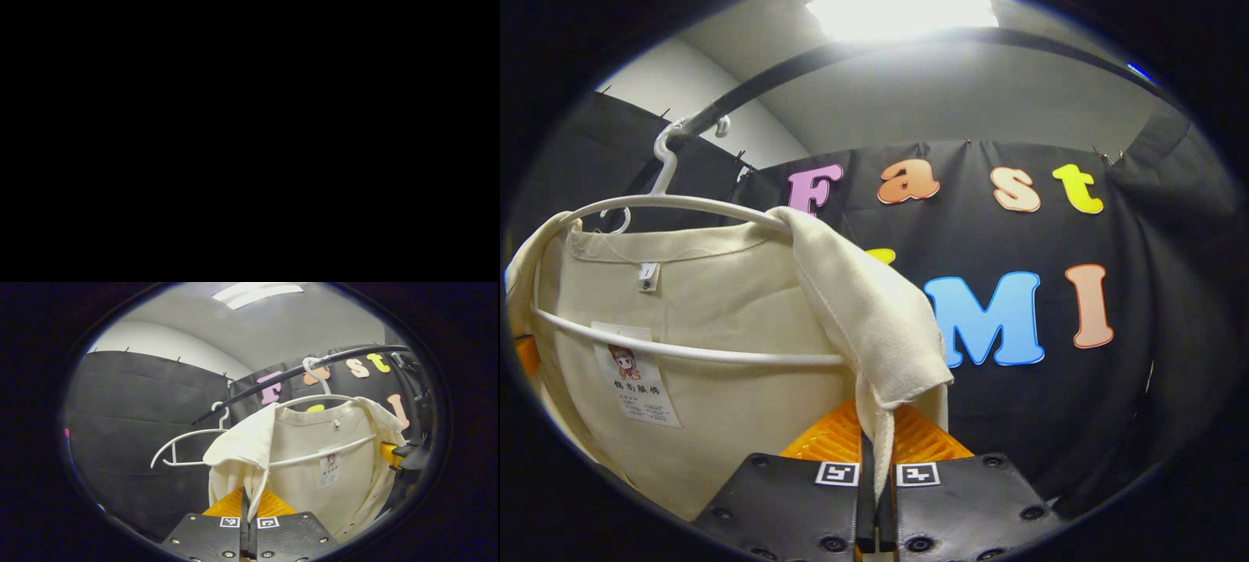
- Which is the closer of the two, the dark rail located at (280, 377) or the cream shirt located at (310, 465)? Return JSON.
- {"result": "cream shirt"}
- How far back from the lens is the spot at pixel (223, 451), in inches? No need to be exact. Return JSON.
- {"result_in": 5}
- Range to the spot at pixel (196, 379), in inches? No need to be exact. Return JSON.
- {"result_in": 43}
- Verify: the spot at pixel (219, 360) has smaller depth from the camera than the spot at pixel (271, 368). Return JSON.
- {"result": false}
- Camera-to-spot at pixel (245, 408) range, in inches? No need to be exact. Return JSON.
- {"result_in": 46}
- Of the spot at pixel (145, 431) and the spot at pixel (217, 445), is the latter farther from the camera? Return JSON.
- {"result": false}
